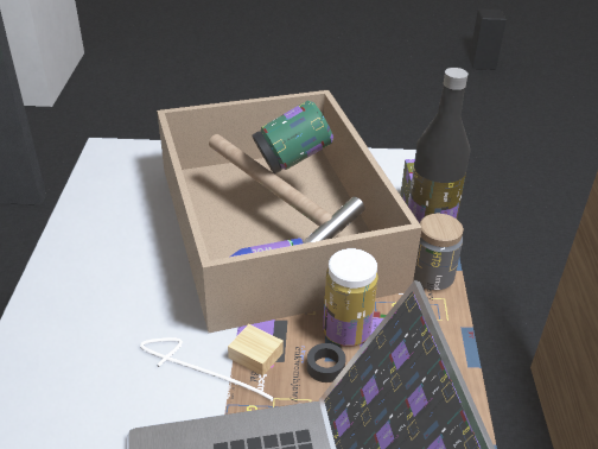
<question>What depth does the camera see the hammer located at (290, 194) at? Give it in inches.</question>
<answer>about 42.2 inches</answer>
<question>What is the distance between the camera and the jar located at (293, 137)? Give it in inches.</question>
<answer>about 42.0 inches</answer>
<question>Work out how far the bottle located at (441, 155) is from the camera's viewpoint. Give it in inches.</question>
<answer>about 38.2 inches</answer>
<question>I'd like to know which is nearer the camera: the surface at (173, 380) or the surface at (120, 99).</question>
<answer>the surface at (173, 380)</answer>
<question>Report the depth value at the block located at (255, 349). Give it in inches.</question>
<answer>about 36.1 inches</answer>
